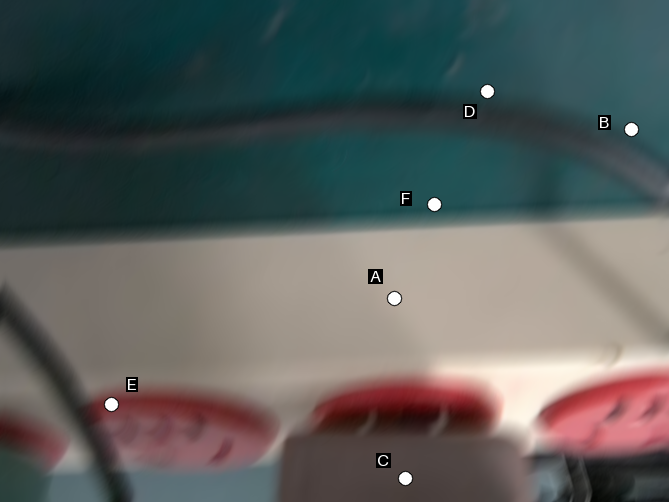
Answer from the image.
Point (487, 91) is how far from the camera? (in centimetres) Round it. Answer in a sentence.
The camera is 6 centimetres from point (487, 91).

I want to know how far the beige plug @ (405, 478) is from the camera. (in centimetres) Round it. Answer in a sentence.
That's 8 centimetres.

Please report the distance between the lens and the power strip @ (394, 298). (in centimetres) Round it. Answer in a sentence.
That's 8 centimetres.

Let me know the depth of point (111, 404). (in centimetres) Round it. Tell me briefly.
About 8 centimetres from the camera.

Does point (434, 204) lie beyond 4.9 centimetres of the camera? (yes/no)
yes

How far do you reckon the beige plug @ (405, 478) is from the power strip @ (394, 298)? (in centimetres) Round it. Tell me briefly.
Roughly 3 centimetres in a straight line.

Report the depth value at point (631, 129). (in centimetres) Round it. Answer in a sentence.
Its depth is about 7 centimetres.

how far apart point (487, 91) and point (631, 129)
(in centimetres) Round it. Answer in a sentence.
They're about 2 centimetres apart.

